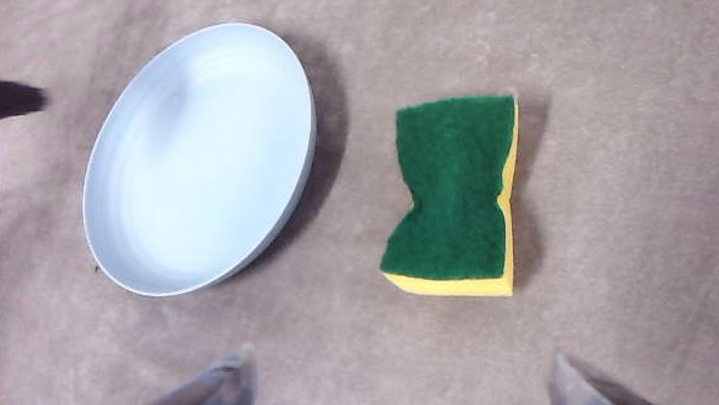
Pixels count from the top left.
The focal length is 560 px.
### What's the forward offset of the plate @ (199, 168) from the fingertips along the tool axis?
11.5 inches

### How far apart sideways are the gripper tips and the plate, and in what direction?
left 5.9 inches

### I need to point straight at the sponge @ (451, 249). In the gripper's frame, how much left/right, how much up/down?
right 0.9 inches and down 1.0 inches

